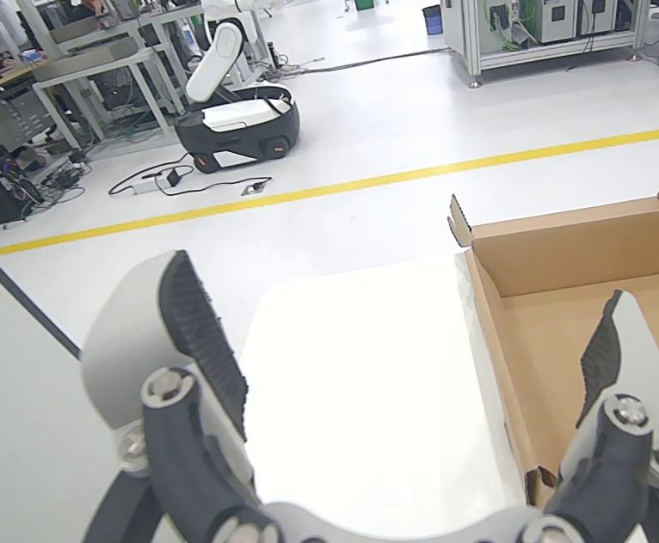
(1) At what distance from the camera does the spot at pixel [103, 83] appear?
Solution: about 3.717 m
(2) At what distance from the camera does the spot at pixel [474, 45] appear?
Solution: about 2.597 m
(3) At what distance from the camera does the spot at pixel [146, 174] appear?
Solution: about 2.890 m
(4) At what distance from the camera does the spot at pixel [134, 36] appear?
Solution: about 3.347 m
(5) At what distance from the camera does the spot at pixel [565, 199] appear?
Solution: about 1.572 m
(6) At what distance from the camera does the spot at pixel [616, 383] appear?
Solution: about 0.079 m
